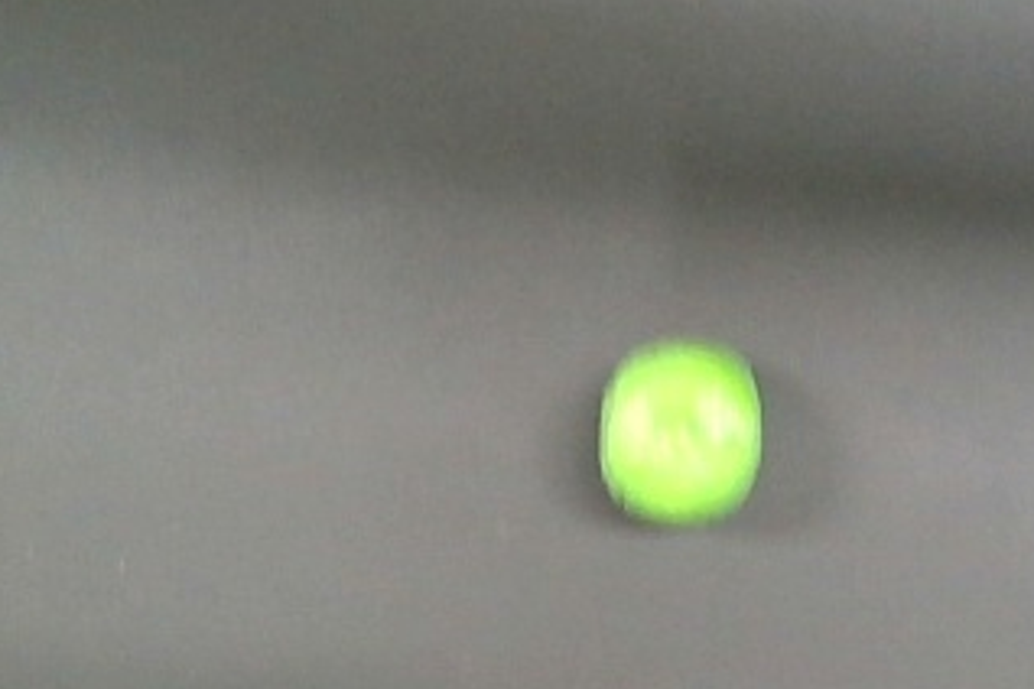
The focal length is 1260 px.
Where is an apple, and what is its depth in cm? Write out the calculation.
Location: (681, 433)
Endpoints: (679, 339), (679, 528)
Size in pixels = 528 - 339 = 189 px
True size: about 7.5 cm
Depth = focal length * true size / size in pixels = 1260 * 7.5 / 189 = 50.0 cm
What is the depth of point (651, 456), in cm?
48.8
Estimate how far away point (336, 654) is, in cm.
57.5
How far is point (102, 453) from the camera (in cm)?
56.9
